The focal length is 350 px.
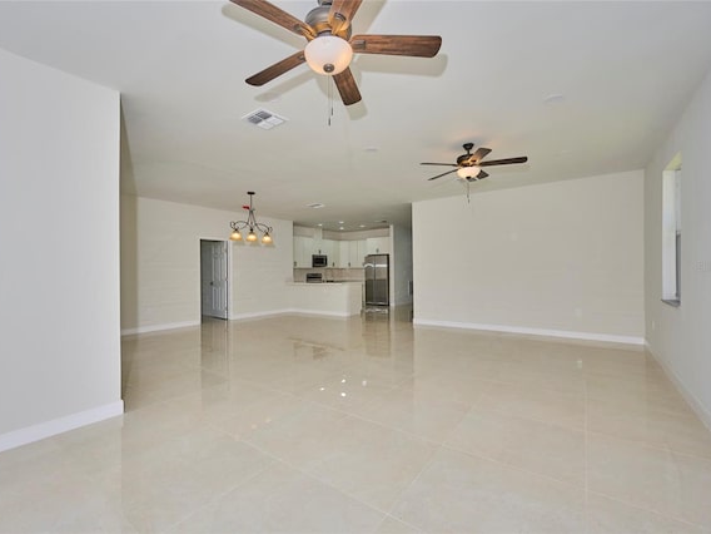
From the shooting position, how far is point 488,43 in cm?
234

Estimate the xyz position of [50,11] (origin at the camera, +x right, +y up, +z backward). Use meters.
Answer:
(-1.79, 1.49, -1.95)

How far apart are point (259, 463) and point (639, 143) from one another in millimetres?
5354

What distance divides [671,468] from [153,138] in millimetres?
5309

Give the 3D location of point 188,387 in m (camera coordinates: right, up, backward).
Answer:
(-1.77, -1.27, -3.57)

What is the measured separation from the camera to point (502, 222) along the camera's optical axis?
675cm

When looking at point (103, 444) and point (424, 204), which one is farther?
point (424, 204)

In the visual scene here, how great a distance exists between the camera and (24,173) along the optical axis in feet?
7.78

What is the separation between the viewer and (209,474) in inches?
81.0

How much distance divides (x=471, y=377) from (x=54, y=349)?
3.88 m

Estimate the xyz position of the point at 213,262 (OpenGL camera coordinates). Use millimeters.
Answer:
(-3824, 119, -9104)

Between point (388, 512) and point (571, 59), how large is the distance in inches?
125

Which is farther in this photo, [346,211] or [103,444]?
[346,211]

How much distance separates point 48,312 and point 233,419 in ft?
5.26

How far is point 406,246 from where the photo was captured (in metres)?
12.0

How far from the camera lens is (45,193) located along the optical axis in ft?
8.10

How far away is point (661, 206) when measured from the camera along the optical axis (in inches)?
172

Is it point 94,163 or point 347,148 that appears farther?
point 347,148

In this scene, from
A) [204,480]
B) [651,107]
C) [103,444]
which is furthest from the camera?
[651,107]

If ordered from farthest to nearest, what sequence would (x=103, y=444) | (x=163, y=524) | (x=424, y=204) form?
(x=424, y=204) → (x=103, y=444) → (x=163, y=524)

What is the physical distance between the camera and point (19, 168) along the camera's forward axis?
235 cm

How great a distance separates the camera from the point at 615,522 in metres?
1.73

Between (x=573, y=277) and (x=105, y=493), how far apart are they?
6.76 metres
